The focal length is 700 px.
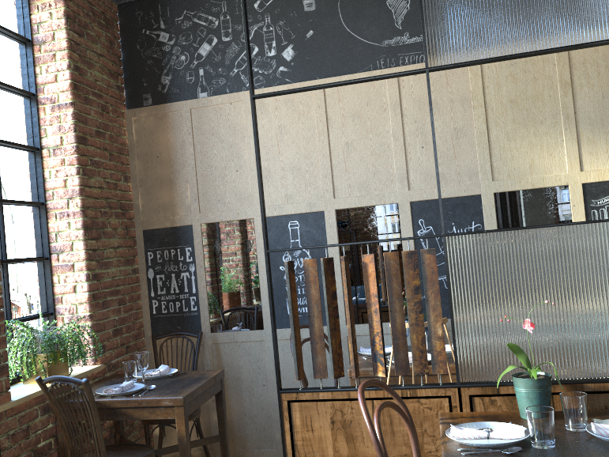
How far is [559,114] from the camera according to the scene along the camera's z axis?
14.7ft

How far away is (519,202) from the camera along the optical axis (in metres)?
4.51

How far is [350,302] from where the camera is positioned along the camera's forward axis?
2916mm

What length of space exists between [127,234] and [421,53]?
2.30 meters

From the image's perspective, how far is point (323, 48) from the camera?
15.5ft

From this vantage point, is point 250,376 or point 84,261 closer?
point 84,261

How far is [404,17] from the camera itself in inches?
183

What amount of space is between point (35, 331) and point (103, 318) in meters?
0.57

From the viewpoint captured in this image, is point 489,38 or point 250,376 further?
point 250,376

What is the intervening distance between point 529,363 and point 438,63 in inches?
47.6

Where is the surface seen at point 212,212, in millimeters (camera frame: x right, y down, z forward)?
(-639, -113, 4819)

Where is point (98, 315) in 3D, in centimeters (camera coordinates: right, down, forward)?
(-128, 54, 421)

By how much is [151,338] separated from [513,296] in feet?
9.35

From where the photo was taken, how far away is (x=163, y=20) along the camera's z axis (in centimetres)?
491

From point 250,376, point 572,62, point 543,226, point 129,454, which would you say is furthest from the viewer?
point 250,376

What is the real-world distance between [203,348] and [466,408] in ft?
7.93

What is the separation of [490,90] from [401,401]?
2.50m

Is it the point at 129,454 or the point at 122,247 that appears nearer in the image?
the point at 129,454

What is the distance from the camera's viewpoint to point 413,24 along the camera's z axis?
15.2 ft

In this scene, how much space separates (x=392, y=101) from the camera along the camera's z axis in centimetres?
463

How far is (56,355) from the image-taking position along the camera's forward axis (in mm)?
3653

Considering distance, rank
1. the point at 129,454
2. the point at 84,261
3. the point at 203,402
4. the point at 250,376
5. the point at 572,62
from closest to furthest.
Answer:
1. the point at 129,454
2. the point at 203,402
3. the point at 84,261
4. the point at 572,62
5. the point at 250,376

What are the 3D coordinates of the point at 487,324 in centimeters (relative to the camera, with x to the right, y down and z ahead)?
(71, 38, 284)
